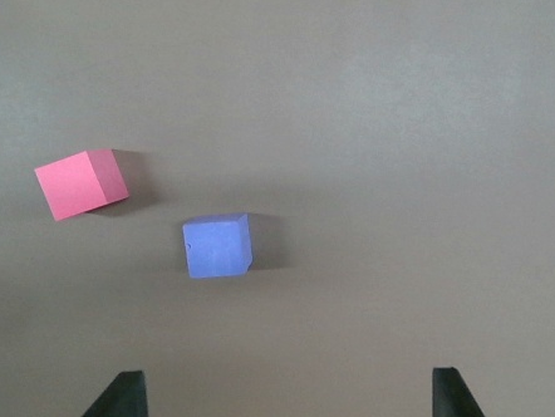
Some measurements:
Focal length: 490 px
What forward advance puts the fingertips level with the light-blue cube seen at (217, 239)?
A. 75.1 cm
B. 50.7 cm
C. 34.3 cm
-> C
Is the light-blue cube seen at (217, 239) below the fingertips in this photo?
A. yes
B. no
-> B
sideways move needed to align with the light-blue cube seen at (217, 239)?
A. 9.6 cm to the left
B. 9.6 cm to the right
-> A
